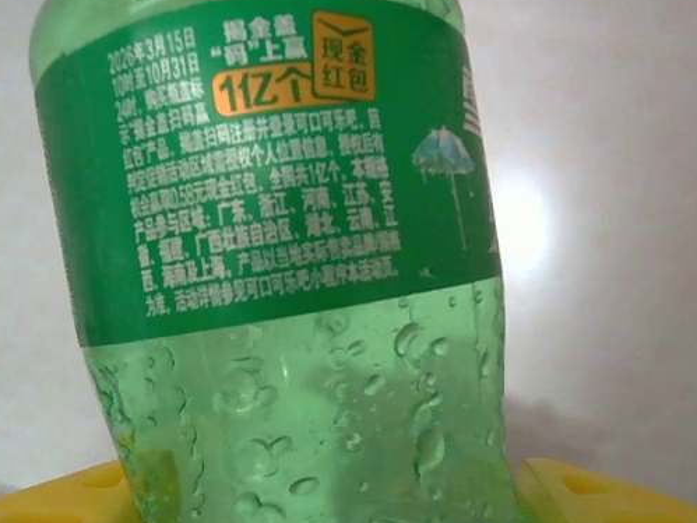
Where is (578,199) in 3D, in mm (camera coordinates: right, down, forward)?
(229, -62, 548)

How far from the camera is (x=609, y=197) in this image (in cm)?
54.3

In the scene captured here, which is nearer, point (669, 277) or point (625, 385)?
point (669, 277)

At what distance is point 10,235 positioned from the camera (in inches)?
26.55

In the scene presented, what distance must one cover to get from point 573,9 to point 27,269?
26.70 inches

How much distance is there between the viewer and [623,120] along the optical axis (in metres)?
0.522

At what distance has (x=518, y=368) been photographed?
1.997 feet

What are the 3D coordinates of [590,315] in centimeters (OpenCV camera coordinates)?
(25.5, 5.7, 57.9)

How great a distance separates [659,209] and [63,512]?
58.6 centimetres

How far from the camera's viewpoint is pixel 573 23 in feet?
1.657

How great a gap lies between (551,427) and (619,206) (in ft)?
0.846

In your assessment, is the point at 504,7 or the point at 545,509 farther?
the point at 504,7

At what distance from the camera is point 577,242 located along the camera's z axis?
0.560 metres

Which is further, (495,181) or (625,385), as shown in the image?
(625,385)

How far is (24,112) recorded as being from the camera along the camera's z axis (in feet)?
2.047

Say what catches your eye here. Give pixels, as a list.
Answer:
- green bottle [287,284]

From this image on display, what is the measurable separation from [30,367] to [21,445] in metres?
0.136

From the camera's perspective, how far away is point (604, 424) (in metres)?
0.610
